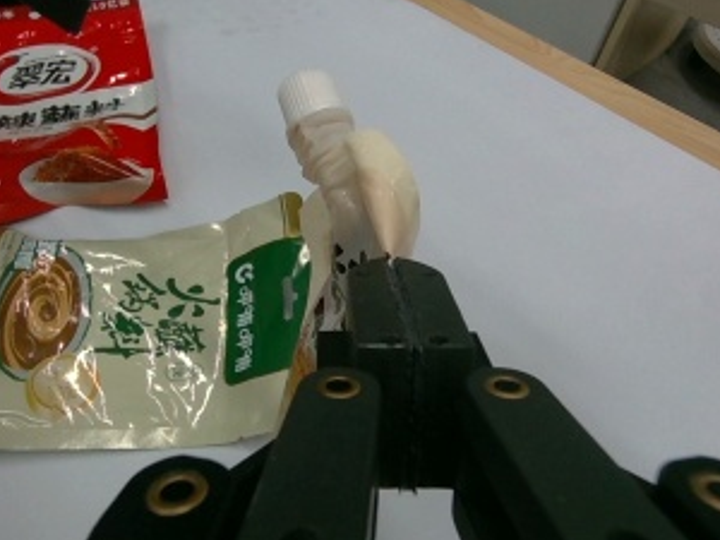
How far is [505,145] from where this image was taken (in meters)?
0.380

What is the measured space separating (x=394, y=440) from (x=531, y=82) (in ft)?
1.384

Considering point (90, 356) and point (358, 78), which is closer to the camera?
point (90, 356)

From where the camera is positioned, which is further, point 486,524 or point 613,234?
point 613,234

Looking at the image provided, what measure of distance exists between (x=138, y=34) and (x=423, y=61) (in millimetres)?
230

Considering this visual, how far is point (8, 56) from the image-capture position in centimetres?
37.6

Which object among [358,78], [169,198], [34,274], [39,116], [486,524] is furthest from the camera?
[358,78]

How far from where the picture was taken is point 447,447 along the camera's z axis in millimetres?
81

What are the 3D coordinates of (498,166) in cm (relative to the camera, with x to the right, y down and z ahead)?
(9.5, -7.2, 36.4)

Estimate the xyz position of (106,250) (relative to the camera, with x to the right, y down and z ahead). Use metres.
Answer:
(-0.131, -0.010, 0.265)

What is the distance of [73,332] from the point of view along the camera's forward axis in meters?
0.239

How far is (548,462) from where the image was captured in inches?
2.26

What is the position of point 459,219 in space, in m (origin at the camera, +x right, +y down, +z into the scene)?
(0.062, -0.032, 0.328)

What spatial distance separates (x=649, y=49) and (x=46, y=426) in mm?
1896

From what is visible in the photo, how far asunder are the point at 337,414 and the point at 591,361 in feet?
0.795

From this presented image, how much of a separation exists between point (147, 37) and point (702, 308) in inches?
17.70

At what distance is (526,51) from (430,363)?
1.668 ft

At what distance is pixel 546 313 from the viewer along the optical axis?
289mm

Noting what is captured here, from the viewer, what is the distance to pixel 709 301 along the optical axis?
0.305 m

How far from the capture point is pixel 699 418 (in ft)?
0.846

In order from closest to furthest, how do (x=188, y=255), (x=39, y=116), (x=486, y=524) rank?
(x=486, y=524)
(x=188, y=255)
(x=39, y=116)

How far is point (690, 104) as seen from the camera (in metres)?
1.575

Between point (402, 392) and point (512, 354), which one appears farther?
point (512, 354)
